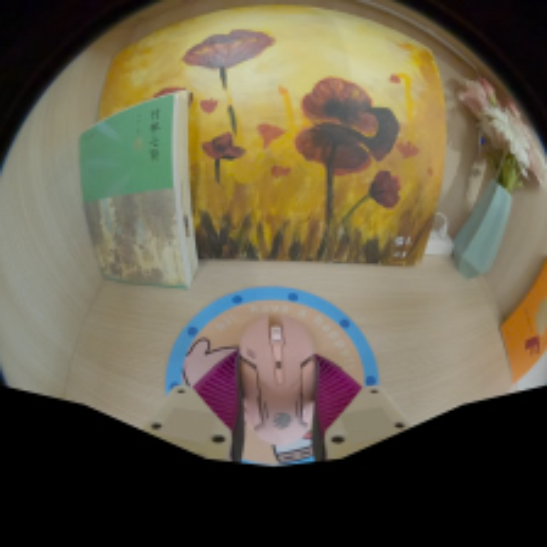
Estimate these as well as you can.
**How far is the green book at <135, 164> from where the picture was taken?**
175 millimeters

